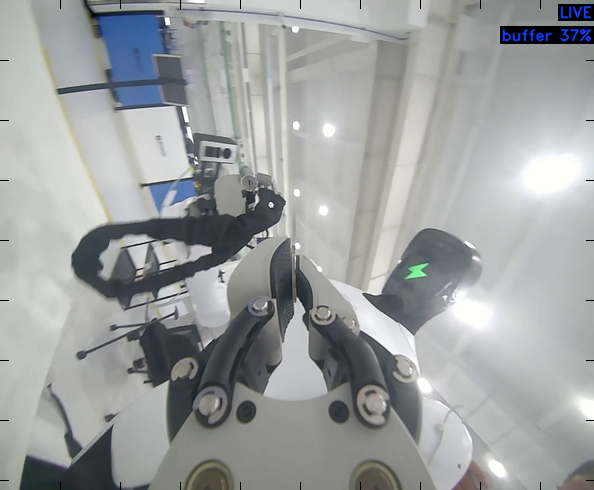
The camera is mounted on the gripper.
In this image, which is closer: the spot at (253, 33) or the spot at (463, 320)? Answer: the spot at (463, 320)
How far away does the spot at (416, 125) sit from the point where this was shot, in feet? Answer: 9.2 feet
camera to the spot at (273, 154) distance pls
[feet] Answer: 14.3 feet
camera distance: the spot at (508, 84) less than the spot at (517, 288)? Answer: yes
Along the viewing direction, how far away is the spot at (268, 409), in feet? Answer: 0.2 feet
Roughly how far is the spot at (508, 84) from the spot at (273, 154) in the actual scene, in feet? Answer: 11.4 feet
